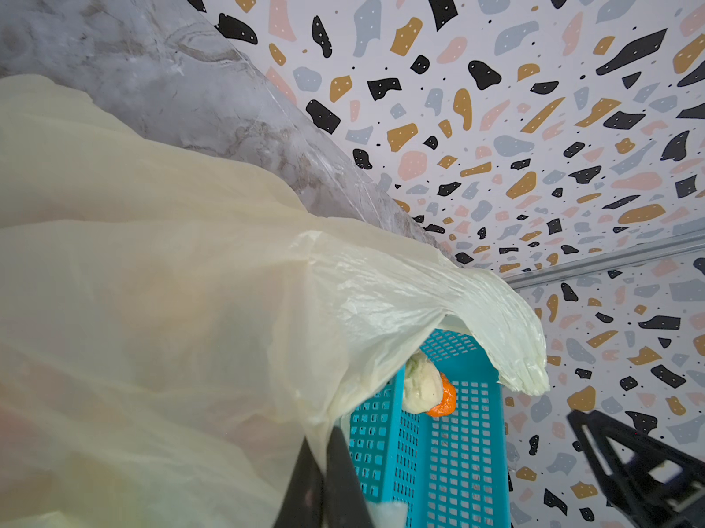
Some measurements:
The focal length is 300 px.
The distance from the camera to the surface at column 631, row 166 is 52.7 cm.
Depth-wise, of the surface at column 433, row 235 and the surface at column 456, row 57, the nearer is the surface at column 456, row 57.
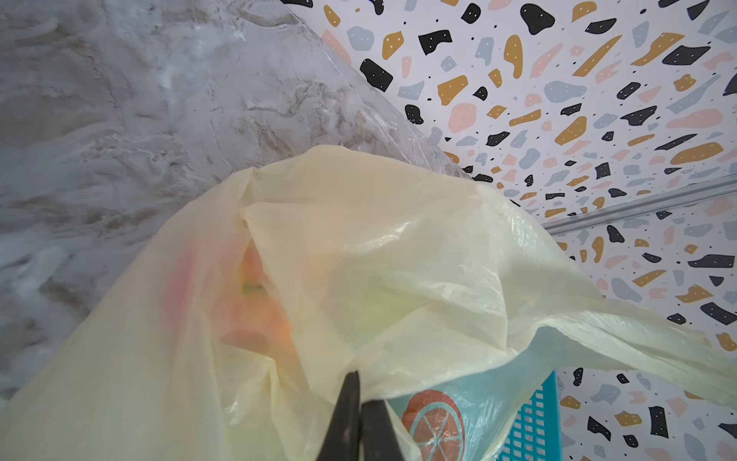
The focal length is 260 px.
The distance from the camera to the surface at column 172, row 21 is 23.7 cm.
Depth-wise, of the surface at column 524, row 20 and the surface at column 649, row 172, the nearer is the surface at column 524, row 20.
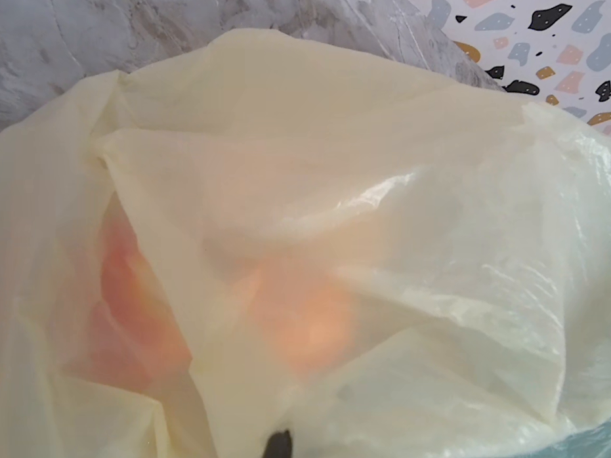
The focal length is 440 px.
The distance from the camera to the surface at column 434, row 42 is 47.5 cm.
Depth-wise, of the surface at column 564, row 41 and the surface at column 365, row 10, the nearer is the surface at column 365, row 10.
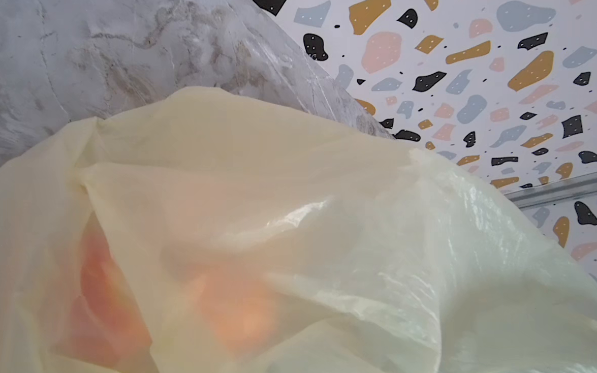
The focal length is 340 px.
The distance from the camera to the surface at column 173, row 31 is 30.9 cm.
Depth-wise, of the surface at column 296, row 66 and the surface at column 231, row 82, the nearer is the surface at column 231, row 82.
